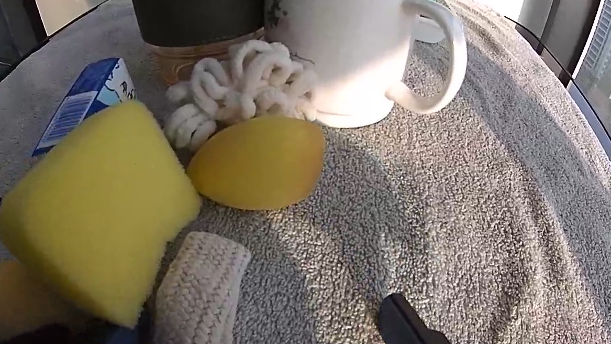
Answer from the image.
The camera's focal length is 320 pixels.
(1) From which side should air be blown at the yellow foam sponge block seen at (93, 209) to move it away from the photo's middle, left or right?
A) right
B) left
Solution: A)
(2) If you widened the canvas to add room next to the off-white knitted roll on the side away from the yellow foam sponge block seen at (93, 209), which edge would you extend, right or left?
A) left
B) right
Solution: B)
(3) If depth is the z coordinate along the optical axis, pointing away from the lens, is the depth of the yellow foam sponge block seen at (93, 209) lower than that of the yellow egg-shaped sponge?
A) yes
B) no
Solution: A)
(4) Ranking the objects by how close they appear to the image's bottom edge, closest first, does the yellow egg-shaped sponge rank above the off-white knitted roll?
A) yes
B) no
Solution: B)
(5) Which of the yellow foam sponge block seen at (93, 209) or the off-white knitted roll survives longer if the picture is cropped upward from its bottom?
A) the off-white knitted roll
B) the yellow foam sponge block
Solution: B)
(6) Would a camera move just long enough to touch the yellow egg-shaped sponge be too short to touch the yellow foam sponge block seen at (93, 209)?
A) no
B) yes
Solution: A)
